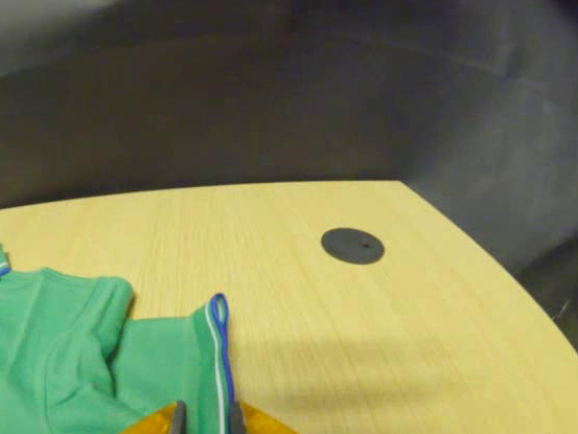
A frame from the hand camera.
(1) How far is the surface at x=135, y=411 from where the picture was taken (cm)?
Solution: Around 11.8 centimeters.
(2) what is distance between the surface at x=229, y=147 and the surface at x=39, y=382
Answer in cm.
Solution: That's roughly 30.5 centimeters.
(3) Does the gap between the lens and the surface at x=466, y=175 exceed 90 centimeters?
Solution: No.
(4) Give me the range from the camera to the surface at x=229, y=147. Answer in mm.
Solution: 352 millimeters.
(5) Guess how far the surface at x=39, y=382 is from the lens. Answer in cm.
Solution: Estimated at 11.6 centimeters.
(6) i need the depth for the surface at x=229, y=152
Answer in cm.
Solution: Looks like 35.5 centimeters.
